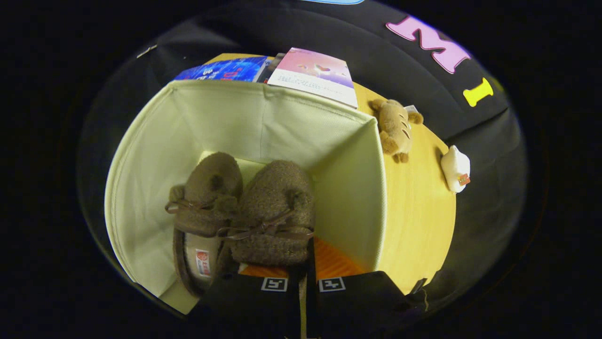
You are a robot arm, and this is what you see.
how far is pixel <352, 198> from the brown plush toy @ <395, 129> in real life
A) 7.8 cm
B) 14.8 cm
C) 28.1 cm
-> C
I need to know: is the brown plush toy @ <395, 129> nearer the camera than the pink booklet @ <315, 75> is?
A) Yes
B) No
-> B
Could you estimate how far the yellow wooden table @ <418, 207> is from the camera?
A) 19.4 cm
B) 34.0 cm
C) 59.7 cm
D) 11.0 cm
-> B
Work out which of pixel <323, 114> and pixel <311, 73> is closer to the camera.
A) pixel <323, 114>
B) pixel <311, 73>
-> A
